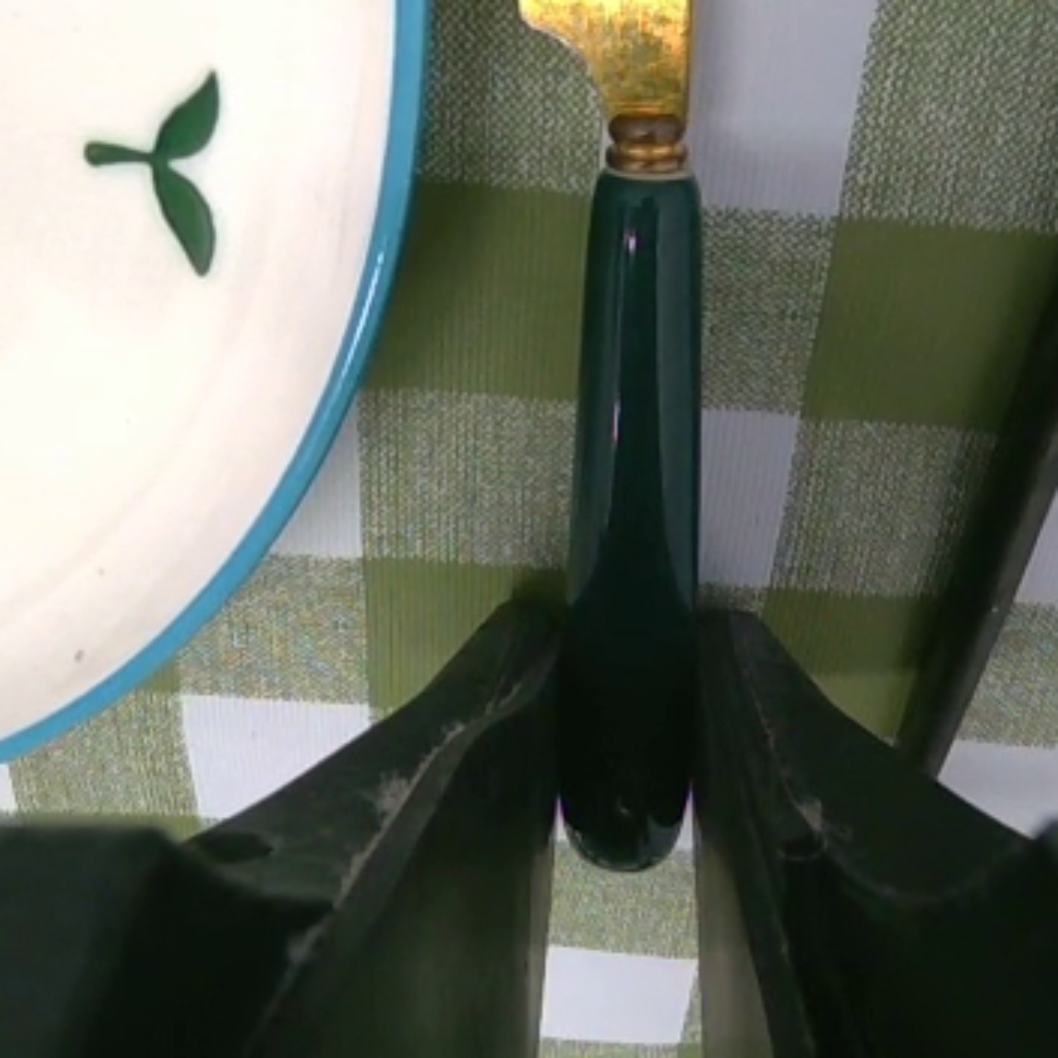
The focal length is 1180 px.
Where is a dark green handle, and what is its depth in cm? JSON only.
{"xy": [636, 433], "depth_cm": 11.6}
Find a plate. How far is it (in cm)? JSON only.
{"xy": [58, 43], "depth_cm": 10.4}
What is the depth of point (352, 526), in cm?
14.2
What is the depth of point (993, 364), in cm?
13.0
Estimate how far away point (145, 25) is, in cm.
10.3
